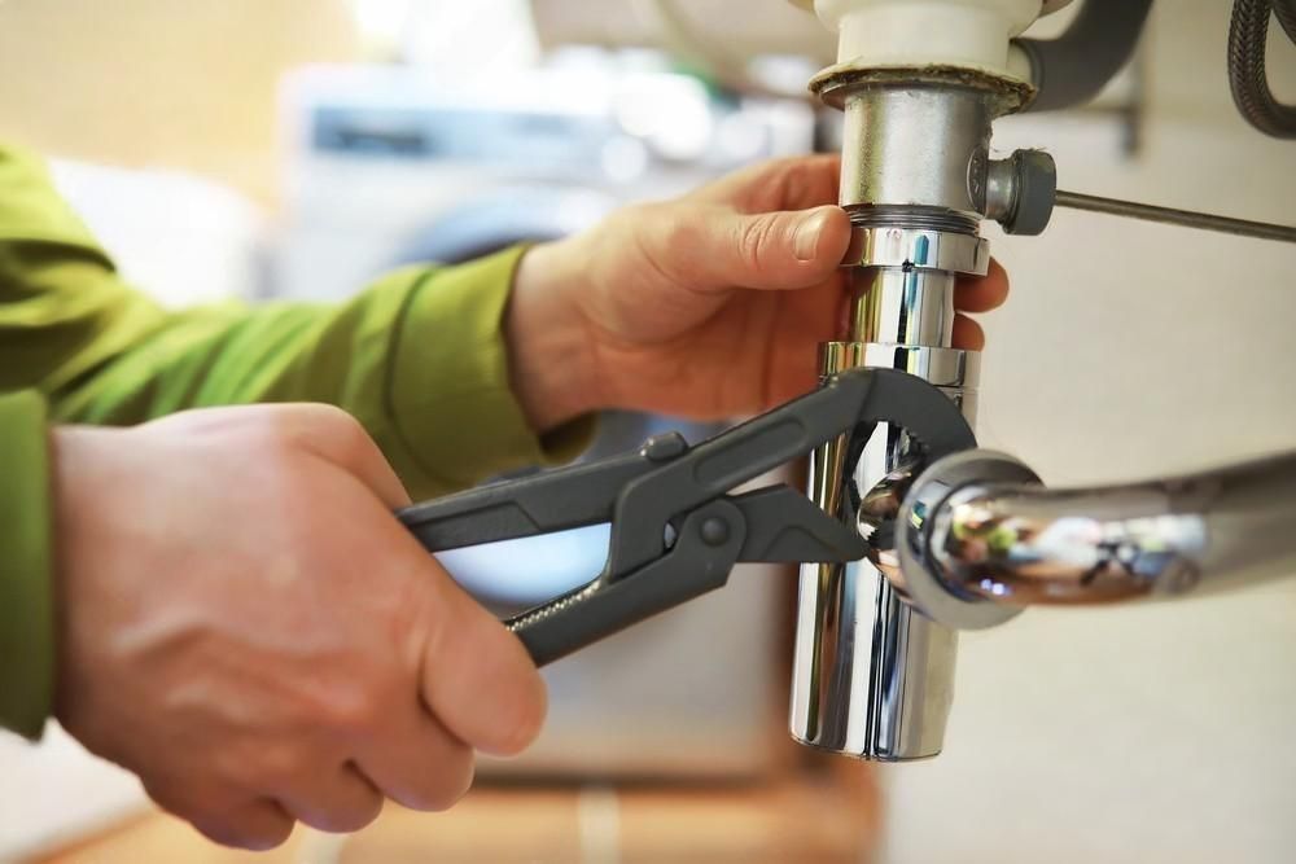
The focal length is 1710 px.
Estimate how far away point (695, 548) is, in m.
0.511
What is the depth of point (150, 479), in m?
0.489
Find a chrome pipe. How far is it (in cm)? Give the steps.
Location: (874, 472)
Opposite edges: (858, 757), (920, 83)
Size in the image = √((920 - 858)² + (757 - 83)²) = 677 px
True size ≈ 21.3 cm
Depth = focal length × true size / size in the image = 1710 × 21.3 / 677 = 53.8 cm
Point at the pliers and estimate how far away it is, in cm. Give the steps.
Location: (690, 505)
Opposite edges: (429, 548), (962, 416)
Size in the image = √((962 - 429)² + (548 - 416)²) = 549 px
True size ≈ 16.5 cm
Depth = focal length × true size / size in the image = 1710 × 16.5 / 549 = 51.4 cm
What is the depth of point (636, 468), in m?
0.510
